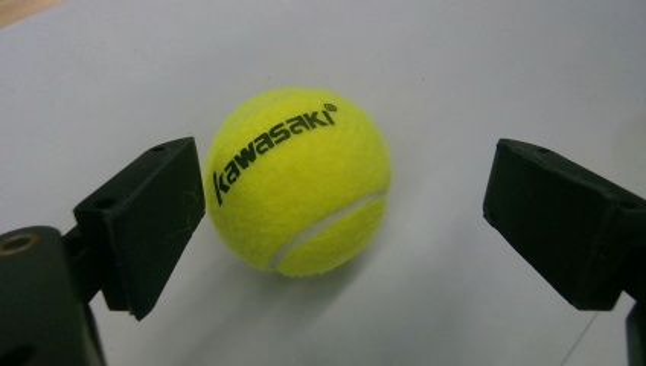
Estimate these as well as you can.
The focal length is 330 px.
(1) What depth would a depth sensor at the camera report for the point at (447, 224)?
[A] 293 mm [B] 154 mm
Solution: B
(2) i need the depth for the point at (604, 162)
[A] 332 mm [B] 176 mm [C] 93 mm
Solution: B
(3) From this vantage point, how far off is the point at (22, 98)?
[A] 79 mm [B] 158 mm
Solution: B
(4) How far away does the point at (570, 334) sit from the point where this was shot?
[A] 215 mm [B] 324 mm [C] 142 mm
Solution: C
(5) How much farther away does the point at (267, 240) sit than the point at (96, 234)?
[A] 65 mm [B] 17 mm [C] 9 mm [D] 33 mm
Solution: D
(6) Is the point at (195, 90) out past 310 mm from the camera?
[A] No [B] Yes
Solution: A
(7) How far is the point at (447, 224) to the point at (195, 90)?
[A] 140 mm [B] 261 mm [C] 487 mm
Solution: A
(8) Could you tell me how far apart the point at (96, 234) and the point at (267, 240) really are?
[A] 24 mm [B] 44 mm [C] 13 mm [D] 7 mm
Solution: B
